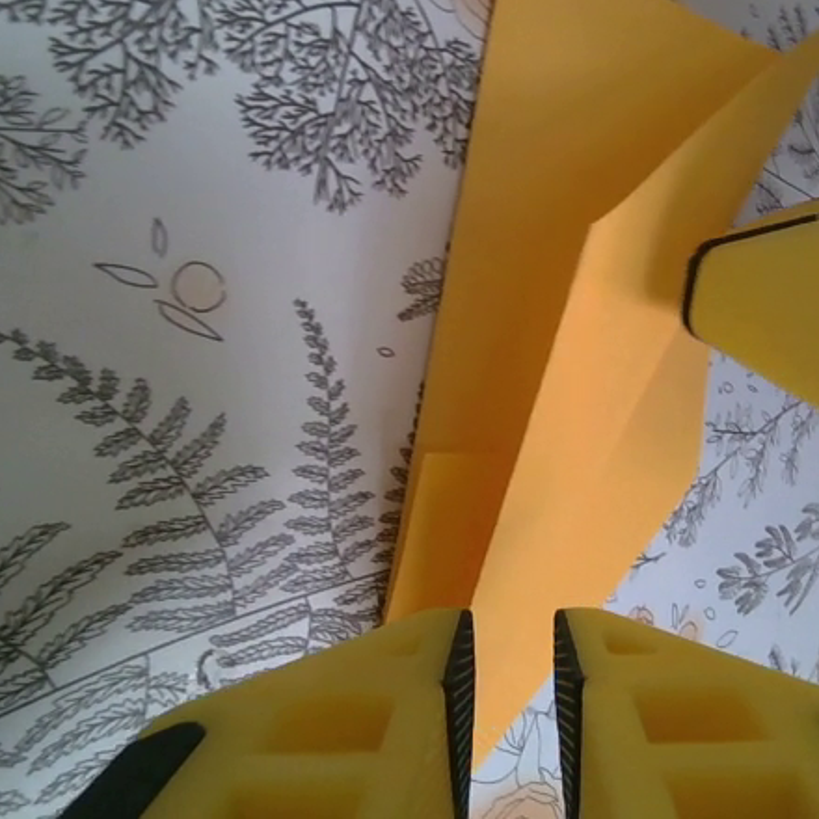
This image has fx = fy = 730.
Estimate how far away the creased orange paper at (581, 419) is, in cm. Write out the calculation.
Actual size: about 15.6 cm
Endpoints: (516, 711), (674, 5)
Size in pixels = sqrt((674 - 516)^2 + (711 - 5)^2) = 723 px
Distance = focal length * actual size / size in pixels = 730 * 15.6 / 723 = 15.8 cm
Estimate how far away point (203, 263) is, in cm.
10.4
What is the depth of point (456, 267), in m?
0.134
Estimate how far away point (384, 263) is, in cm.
12.5
